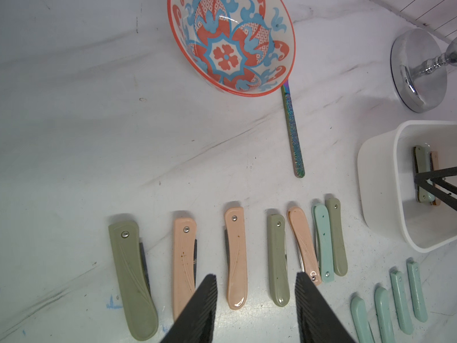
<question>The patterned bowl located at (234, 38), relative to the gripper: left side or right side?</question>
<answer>left</answer>
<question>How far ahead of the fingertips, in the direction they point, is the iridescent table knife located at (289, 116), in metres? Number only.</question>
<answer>0.194</answer>
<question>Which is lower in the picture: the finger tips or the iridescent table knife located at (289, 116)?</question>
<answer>the finger tips</answer>
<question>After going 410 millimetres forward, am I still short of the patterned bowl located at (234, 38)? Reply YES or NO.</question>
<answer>NO</answer>
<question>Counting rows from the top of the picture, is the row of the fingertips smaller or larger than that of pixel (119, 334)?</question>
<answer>smaller</answer>
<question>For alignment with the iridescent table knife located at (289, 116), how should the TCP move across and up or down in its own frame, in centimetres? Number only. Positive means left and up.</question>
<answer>[-5.4, 3.6]</answer>
